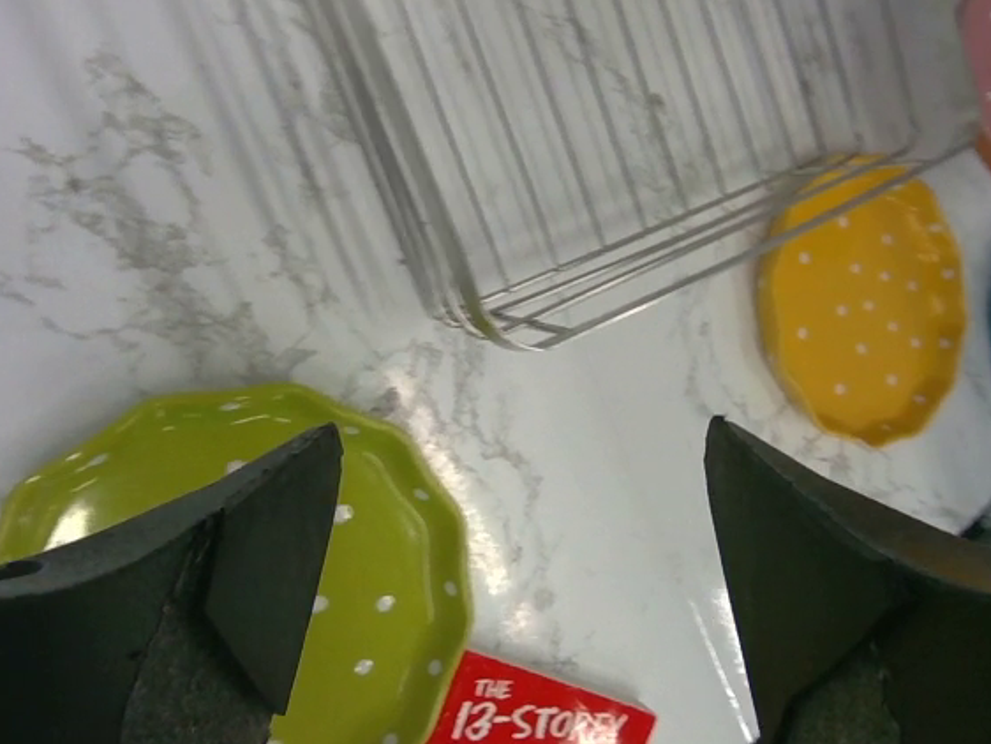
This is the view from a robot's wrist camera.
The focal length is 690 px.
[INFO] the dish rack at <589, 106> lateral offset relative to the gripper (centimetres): right by 3.7
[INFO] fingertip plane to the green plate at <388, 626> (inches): 0.9
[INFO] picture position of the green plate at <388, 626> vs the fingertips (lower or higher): lower
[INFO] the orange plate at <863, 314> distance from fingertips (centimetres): 39.4
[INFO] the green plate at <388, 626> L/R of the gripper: left
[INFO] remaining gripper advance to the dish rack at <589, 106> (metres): 0.266
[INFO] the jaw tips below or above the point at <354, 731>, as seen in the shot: above
